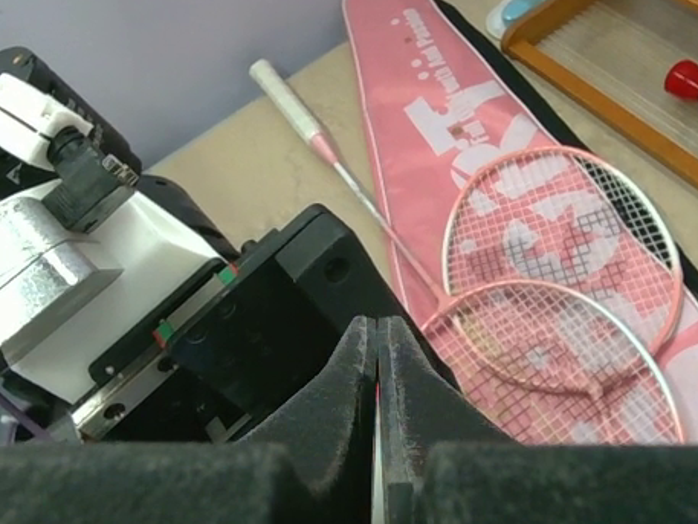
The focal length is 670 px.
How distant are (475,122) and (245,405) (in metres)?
0.54

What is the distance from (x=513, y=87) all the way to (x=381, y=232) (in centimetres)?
21.4

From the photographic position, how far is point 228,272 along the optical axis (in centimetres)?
18.8

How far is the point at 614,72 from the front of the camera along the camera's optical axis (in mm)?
678

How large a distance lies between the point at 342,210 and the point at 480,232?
5.95 inches

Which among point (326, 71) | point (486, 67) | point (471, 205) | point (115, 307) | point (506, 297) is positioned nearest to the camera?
point (115, 307)

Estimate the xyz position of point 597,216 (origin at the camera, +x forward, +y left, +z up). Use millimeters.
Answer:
(585, -224, 41)

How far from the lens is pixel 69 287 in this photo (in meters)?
0.14

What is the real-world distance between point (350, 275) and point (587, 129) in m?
0.54

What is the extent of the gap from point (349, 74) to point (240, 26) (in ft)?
0.46

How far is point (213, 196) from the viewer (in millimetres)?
760

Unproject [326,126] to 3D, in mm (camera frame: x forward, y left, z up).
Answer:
(761, 25, 155)

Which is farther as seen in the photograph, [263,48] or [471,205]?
[263,48]

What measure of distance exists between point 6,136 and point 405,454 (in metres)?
0.12

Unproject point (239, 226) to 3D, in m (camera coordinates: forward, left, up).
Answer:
(0.724, 0.118, 0.038)

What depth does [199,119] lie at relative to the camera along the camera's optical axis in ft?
2.81

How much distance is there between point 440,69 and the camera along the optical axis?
0.72 m

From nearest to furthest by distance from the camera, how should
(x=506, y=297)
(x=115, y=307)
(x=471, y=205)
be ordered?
(x=115, y=307) < (x=506, y=297) < (x=471, y=205)

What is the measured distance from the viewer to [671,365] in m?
0.50

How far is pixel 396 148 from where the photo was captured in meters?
0.70

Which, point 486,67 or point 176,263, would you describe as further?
point 486,67

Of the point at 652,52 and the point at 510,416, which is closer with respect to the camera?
the point at 510,416

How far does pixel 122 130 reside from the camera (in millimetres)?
814
